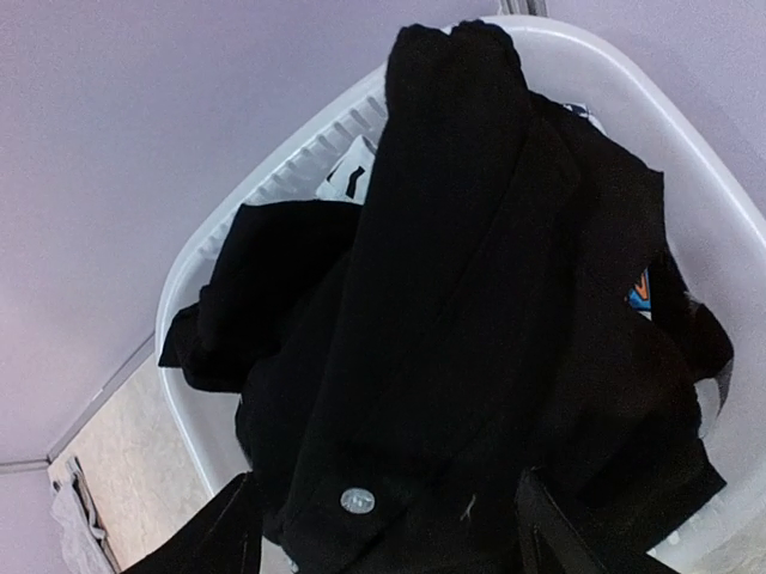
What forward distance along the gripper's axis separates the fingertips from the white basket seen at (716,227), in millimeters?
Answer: 84 mm
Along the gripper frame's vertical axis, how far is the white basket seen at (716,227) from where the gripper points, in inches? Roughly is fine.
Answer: up: 2 in
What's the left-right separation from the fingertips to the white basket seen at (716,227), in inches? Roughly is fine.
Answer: right: 6 in
